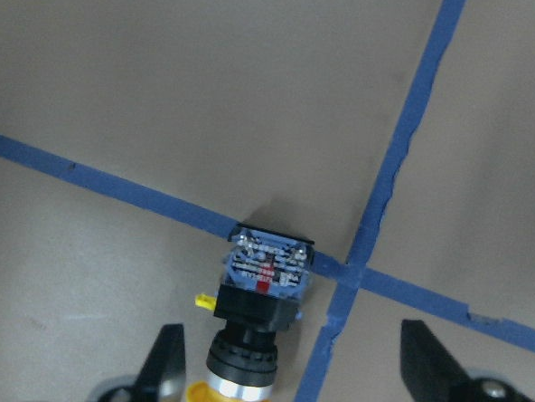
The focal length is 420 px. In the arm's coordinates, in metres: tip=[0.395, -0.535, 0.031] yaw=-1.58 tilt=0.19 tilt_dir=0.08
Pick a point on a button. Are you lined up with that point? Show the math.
Button: pixel (265, 275)
Spot straight below the gripper: (289, 333)
Gap right in the picture ≈ -0.009 m
Gap up in the picture ≈ 0.023 m
Picture right, in the arm's axes = (cos(yaw), sin(yaw)) = (cos(-1.58), sin(-1.58)) = (-0.009, -1.000)
Picture up, in the arm's axes = (-sin(yaw), cos(yaw)) = (1.000, -0.009)
Move = gap right * picture right + gap up * picture up = -0.009 * (-0.009, -1.000) + 0.023 * (1.000, -0.009) = (0.023, 0.009) m
Target = tip + move = (0.395, -0.535) + (0.023, 0.009) = (0.418, -0.526) m
Length of the move = sqrt(0.023^2 + 0.009^2) = 0.025 m
Lined up (within 0.02 m)? 0.025 >= 0.02, so no
